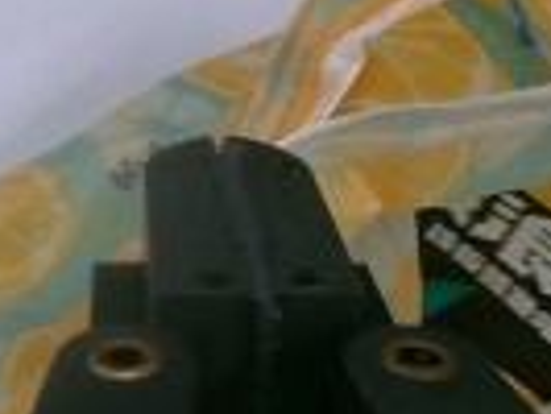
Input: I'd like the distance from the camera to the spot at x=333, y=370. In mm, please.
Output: 76 millimetres
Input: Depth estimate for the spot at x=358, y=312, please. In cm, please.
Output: 8.4 centimetres
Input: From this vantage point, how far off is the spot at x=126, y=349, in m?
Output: 0.074 metres
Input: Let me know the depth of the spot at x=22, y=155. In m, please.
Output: 0.272 metres
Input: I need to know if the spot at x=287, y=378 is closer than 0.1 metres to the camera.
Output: yep
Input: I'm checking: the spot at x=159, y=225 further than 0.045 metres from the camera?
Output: yep
